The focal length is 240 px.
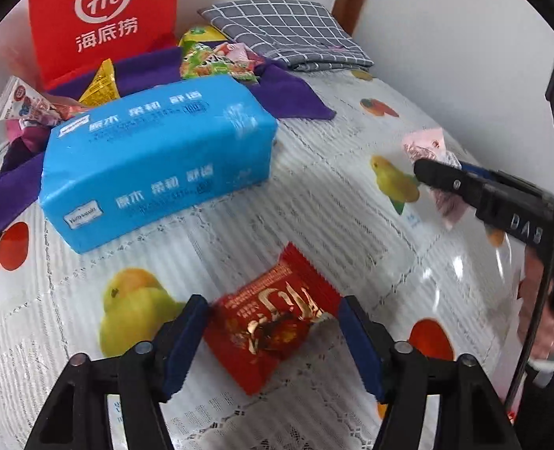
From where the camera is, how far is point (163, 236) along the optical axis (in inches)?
5.74

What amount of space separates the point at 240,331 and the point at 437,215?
0.21 metres

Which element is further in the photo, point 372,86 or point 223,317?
point 372,86

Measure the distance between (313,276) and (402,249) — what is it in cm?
9.0

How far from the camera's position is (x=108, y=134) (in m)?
0.11

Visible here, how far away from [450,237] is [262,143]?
0.634 feet

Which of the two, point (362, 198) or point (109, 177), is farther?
point (362, 198)

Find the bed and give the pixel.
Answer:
(317,200)

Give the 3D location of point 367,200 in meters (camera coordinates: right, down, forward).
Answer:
(0.077, -0.021, 0.196)

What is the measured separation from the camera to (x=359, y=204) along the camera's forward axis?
0.19m

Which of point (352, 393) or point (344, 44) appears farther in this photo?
point (344, 44)

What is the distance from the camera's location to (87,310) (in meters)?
0.11

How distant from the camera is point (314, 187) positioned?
193mm

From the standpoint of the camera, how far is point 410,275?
15.9 cm

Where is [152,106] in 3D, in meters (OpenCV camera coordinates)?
(-0.079, -0.078, 0.128)

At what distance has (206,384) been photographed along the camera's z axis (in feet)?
0.33

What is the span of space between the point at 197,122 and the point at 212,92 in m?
0.04

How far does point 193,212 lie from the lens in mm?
159
